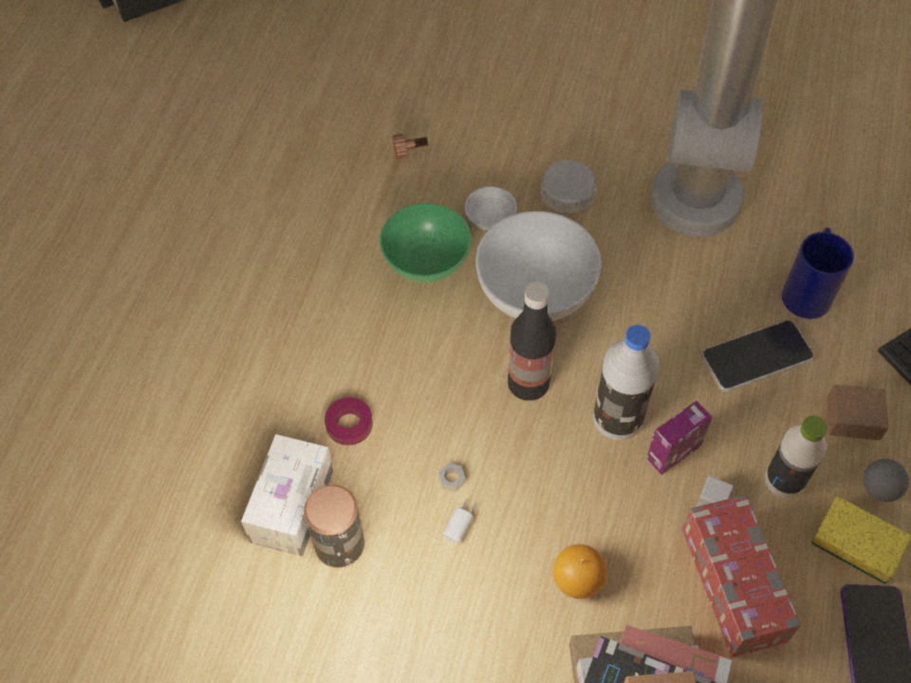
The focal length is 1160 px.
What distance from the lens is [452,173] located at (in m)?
1.838

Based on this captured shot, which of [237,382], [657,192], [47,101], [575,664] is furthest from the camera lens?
[47,101]

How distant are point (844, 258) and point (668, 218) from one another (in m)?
0.265

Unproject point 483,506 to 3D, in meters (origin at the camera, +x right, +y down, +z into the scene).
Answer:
(0.037, 0.219, 1.542)

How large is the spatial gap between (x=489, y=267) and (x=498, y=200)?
14.4 centimetres

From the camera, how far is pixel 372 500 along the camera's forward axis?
5.078ft

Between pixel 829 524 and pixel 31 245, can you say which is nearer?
pixel 829 524

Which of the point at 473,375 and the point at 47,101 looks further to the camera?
the point at 47,101

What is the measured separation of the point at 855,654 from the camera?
1.427 meters

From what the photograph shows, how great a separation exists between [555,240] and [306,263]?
37.6 centimetres

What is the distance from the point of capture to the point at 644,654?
1327mm

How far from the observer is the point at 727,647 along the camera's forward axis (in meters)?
1.440

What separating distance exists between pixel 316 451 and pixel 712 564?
20.45 inches

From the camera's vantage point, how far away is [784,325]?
1.675m

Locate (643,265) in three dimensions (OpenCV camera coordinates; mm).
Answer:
(283, -115, 1743)

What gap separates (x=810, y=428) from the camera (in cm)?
142.2

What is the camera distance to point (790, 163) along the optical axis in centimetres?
184.2
